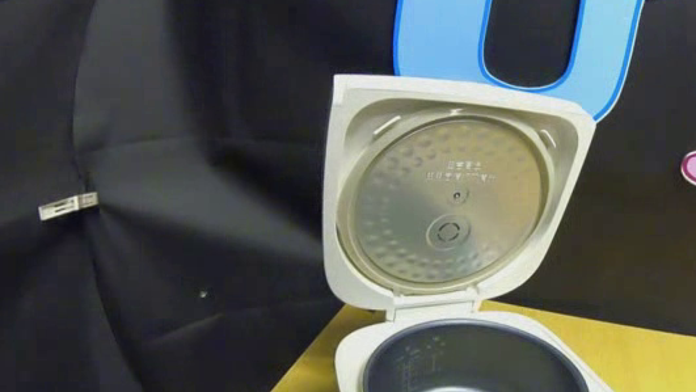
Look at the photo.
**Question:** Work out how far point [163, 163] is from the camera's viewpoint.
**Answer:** 65.8 centimetres

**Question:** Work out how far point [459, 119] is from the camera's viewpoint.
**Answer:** 33.1 centimetres

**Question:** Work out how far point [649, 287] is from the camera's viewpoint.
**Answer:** 52.0 centimetres

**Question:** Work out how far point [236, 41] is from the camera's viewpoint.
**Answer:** 58.8 centimetres

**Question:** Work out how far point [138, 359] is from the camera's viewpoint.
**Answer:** 65.3 centimetres

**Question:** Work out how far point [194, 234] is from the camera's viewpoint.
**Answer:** 70.3 centimetres

